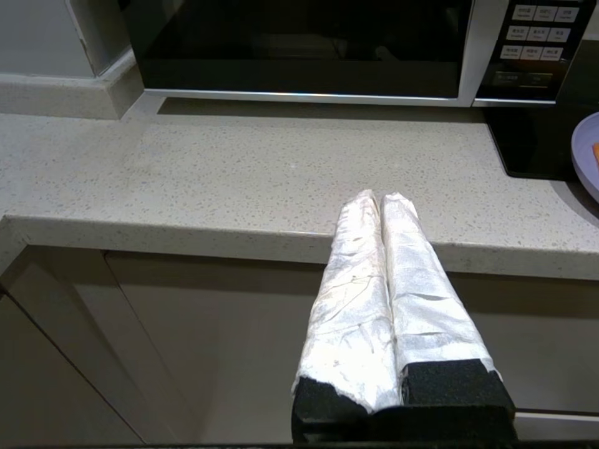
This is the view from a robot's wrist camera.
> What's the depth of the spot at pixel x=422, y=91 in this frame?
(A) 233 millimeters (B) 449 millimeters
B
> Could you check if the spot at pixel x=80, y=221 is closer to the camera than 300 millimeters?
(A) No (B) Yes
A
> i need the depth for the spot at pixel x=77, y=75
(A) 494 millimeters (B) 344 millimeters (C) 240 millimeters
A
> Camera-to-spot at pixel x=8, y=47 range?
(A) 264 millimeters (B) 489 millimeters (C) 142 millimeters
B
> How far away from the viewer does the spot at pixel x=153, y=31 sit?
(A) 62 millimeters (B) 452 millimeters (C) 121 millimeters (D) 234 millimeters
B
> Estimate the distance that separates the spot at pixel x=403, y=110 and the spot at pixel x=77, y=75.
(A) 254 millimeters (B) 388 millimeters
B
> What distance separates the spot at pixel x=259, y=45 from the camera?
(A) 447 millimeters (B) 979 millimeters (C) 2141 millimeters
A
